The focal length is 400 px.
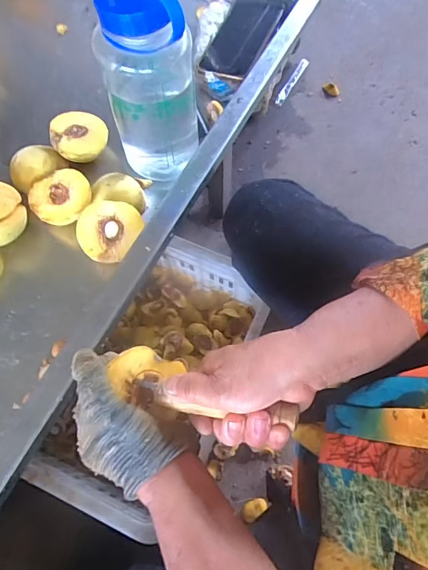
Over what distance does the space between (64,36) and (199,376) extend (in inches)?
23.05

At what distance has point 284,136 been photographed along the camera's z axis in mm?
1012

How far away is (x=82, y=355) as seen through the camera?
332mm

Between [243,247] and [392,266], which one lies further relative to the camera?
[243,247]

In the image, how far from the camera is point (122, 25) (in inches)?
12.54

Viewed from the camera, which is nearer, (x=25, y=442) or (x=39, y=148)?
(x=25, y=442)

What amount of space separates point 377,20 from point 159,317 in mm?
1172

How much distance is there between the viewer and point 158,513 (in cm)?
29.1

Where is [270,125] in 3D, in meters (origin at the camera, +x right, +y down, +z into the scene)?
(0.147, -0.418, 1.021)

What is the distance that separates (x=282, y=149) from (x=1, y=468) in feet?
2.920

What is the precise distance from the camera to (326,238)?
0.428 metres

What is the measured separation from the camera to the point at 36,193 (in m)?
0.459

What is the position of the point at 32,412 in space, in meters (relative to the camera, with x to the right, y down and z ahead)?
(-0.152, 0.106, 0.357)

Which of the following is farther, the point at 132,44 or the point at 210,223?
the point at 210,223

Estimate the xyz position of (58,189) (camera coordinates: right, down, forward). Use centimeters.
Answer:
(-17.4, -10.7, 45.6)

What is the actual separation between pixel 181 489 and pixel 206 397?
65 millimetres

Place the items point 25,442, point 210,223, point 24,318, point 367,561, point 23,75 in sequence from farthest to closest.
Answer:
1. point 210,223
2. point 23,75
3. point 24,318
4. point 25,442
5. point 367,561

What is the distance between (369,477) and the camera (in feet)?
0.915

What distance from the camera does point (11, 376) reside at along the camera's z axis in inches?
16.48

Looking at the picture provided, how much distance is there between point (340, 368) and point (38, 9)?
2.420ft

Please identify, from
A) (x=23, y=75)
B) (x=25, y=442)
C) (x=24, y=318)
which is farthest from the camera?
(x=23, y=75)

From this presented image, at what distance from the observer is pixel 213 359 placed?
0.315 m

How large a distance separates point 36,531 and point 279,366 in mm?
692
